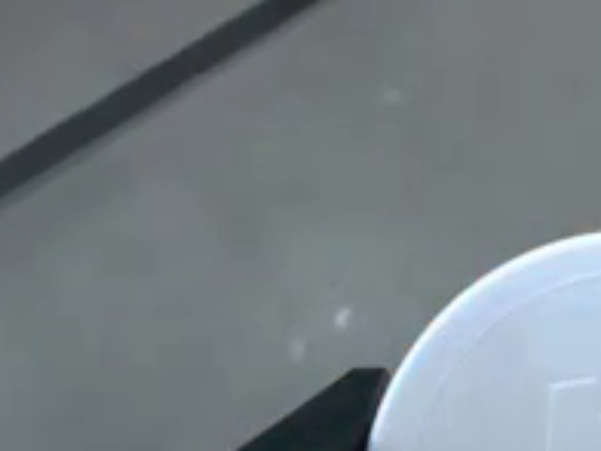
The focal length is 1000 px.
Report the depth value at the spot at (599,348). Approx. 0.08 metres.
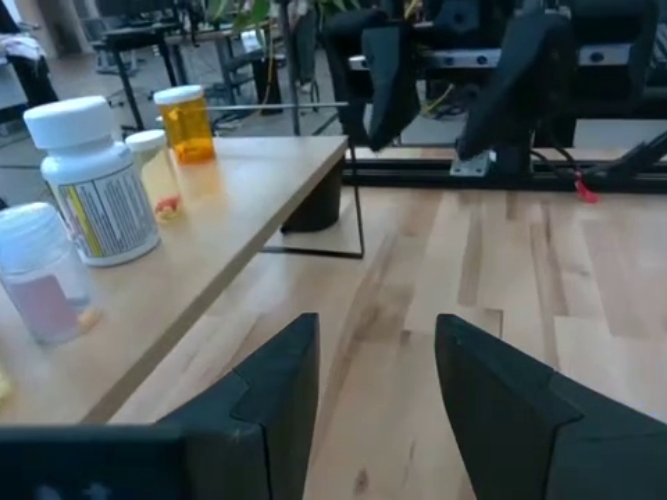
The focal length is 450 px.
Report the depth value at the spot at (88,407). Approx. 0.18 metres.
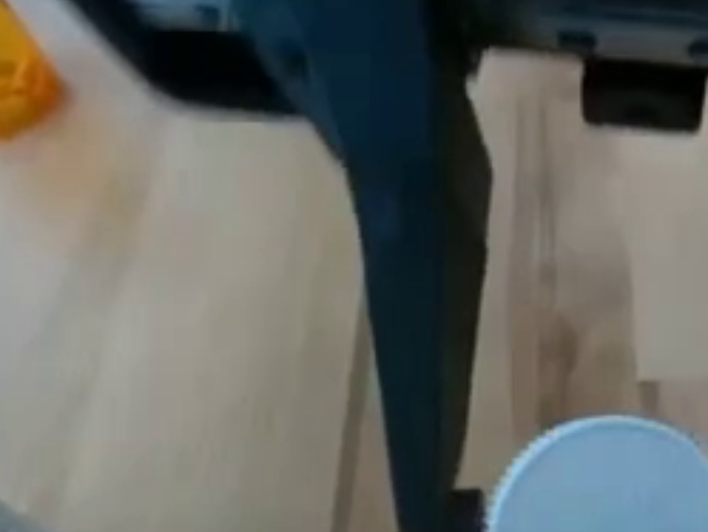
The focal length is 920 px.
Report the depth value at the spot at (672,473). Approx. 0.08 metres.
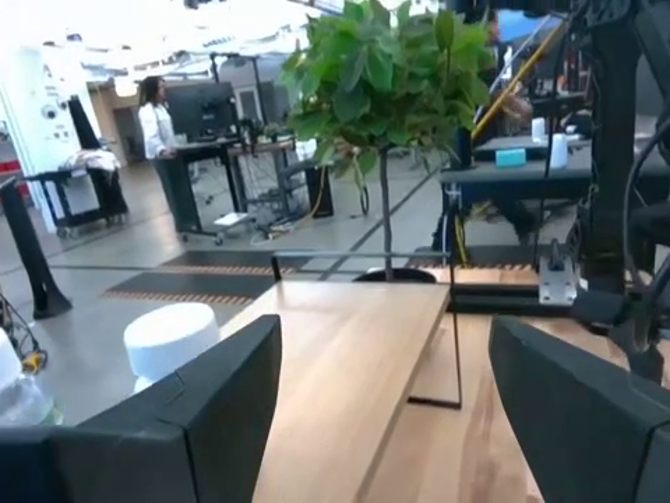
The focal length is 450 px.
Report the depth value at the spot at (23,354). Approx. 2.63 metres.
